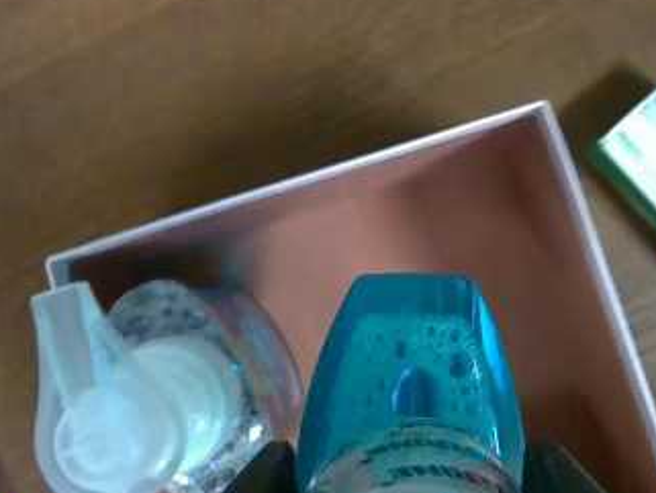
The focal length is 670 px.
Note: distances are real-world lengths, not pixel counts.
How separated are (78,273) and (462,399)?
0.200m

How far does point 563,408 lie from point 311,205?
15.8 centimetres

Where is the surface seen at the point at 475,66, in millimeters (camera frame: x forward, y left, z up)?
(333, -76, 92)

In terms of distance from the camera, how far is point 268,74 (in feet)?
1.125

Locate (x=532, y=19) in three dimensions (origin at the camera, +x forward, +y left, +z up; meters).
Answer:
(0.331, -0.106, 0.118)

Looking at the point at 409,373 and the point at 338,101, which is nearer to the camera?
the point at 409,373

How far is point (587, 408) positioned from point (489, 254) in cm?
8.9

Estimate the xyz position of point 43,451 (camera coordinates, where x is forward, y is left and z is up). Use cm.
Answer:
(17.3, 6.9, -5.0)

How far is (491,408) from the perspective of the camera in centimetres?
10.1

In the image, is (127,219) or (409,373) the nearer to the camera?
(409,373)

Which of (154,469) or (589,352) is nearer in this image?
(154,469)

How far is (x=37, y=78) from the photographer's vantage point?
354 mm

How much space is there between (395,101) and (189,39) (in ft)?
0.358

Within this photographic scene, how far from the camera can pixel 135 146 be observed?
13.67 inches

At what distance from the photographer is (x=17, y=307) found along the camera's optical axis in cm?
34.9

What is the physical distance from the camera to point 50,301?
0.172 metres

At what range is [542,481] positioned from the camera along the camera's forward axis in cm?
7.8

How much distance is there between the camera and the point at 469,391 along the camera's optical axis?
10.0 centimetres

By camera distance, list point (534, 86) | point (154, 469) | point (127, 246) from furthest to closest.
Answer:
1. point (534, 86)
2. point (127, 246)
3. point (154, 469)

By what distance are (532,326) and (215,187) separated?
0.173m

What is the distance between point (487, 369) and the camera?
10.4cm

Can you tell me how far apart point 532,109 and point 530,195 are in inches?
2.81

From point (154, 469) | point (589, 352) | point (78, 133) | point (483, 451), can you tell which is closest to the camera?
point (483, 451)
